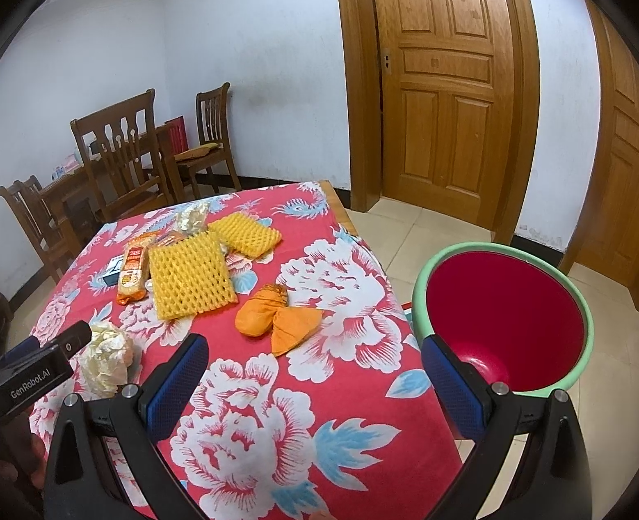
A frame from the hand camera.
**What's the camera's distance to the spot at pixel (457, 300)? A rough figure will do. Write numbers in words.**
thirty-six centimetres

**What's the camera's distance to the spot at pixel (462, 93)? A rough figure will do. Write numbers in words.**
ninety-eight centimetres

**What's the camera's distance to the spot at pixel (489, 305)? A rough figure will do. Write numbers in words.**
thirty-five centimetres

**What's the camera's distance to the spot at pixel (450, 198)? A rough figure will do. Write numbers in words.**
one hundred thirty-seven centimetres

